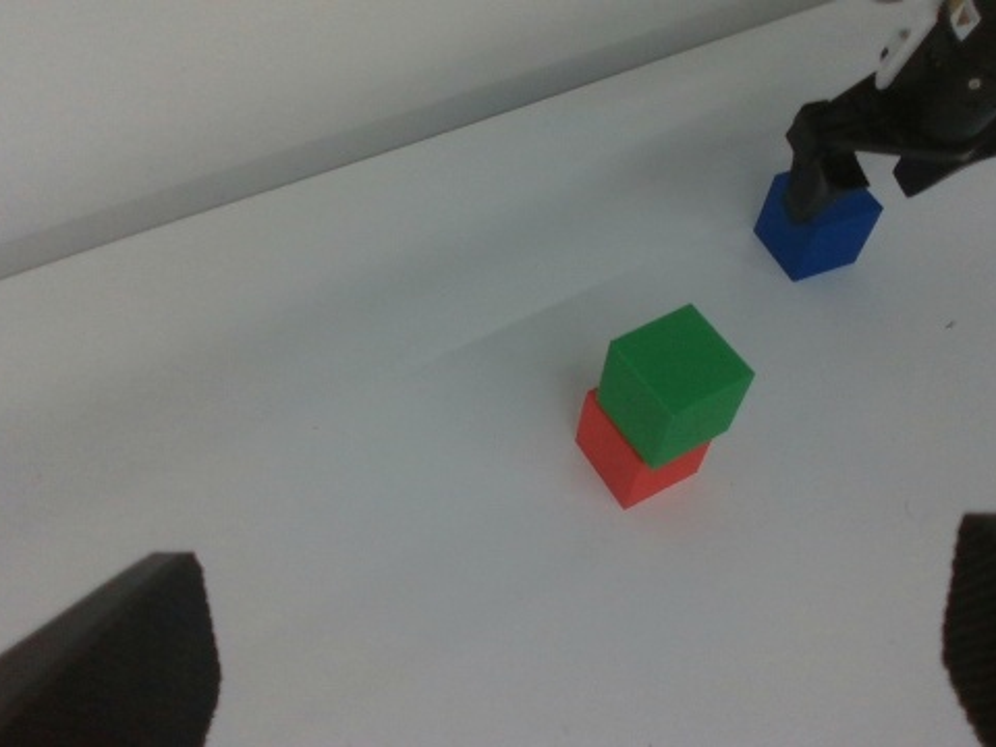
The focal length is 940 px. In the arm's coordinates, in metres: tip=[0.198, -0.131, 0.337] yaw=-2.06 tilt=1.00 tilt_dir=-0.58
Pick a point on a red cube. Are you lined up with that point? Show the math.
Red cube: pixel (629, 451)
Where the gripper would land if lowered vertically: below the image
Gap right in the image: about 0.075 m
Gap up in the image: about 0.191 m
Image right, in the arm's axes = (cos(yaw), sin(yaw)) = (cos(-2.06), sin(-2.06)) = (-0.470, -0.883)
Image up, in the arm's axes = (-sin(yaw), cos(yaw)) = (0.883, -0.470)
Move = gap right * image right + gap up * image up = 0.075 * (-0.470, -0.883) + 0.191 * (0.883, -0.470) = (0.133, -0.156) m
Target = tip + move = (0.198, -0.131) + (0.133, -0.156) = (0.331, -0.287) m
Distance to move = sqrt(0.133^2 + (-0.156)^2) = 0.205 m
Lined up (within 0.02 m)? 0.205 >= 0.02, so no
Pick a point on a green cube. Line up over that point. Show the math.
Green cube: pixel (679, 378)
Where the gripper would land if lowered vertically: below the image
Gap right in the image: about 0.090 m
Gap up in the image: about 0.200 m
Image right, in the arm's axes = (cos(yaw), sin(yaw)) = (cos(-2.06), sin(-2.06)) = (-0.470, -0.883)
Image up, in the arm's axes = (-sin(yaw), cos(yaw)) = (0.883, -0.470)
Move = gap right * image right + gap up * image up = 0.090 * (-0.470, -0.883) + 0.200 * (0.883, -0.470) = (0.134, -0.173) m
Target = tip + move = (0.198, -0.131) + (0.134, -0.173) = (0.332, -0.304) m
Distance to move = sqrt(0.134^2 + (-0.173)^2) = 0.219 m
Already lined up (within 0.02 m)? 0.219 >= 0.02, so no
